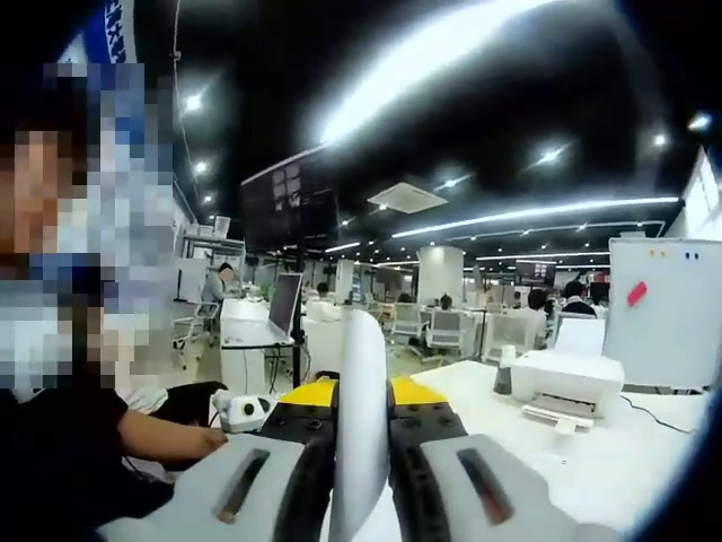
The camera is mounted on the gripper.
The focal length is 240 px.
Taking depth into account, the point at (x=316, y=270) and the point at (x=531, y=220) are 15.6 ft apart.
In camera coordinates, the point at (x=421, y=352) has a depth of 11.6 ft.
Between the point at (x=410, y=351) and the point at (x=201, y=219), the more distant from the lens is the point at (x=201, y=219).
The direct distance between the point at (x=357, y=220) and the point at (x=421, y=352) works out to 10.0 ft.
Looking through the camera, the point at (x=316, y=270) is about 16.7 ft away.
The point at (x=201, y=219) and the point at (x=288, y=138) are 12.5 ft apart.
